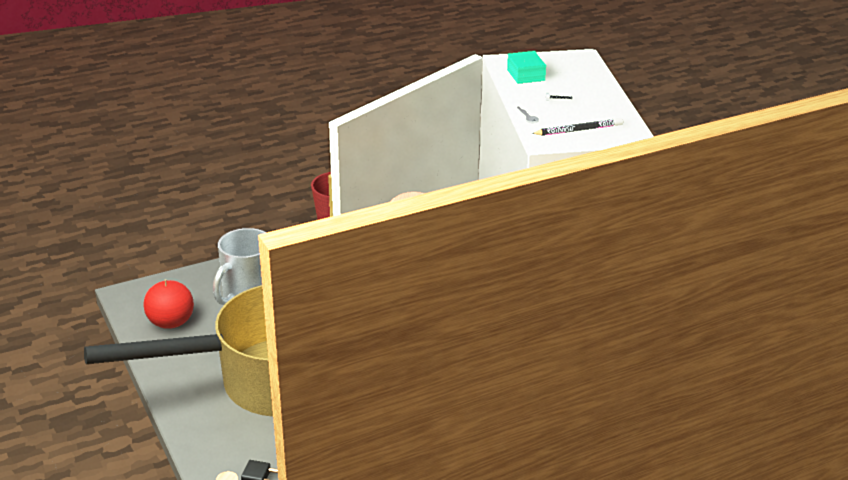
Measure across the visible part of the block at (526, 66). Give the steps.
Actual size ≈ 5.4 cm
Opposite edges: (507, 69), (545, 65)
Size in pixels = √((545 − 507)² + (69 − 65)²) = 38 px
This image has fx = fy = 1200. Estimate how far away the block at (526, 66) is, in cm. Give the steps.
Distance from the camera = focal length × actual size / size in pixels = 1200 × 5.4 / 38 = 170.5 cm
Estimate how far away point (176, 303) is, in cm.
166.6
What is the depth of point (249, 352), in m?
1.651
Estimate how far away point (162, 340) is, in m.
1.504
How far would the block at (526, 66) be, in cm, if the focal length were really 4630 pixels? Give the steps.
Distance from the camera = focal length × actual size / size in pixels = 4630 × 5.4 / 38 = 657.9 cm
